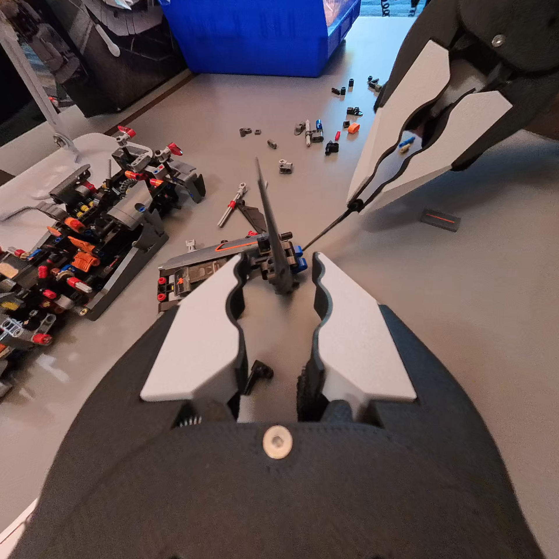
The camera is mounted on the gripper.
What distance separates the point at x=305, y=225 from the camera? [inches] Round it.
9in.

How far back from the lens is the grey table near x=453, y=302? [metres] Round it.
0.18m.

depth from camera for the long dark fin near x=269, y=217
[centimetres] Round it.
12cm.

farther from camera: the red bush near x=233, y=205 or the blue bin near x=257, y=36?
The blue bin.

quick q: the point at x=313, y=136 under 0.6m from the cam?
Yes.

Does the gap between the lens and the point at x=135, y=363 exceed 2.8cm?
Yes.

